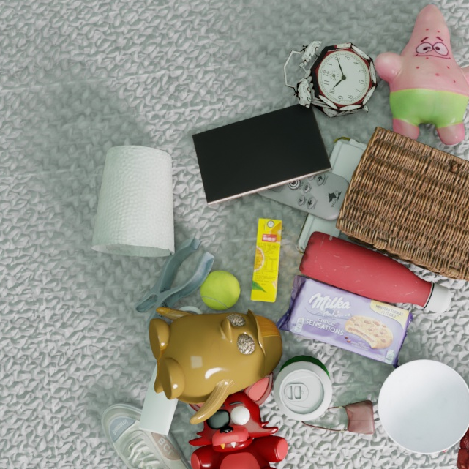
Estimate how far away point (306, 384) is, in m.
1.005
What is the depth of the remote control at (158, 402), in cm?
109.3
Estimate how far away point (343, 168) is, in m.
1.099
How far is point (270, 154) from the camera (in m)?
1.109
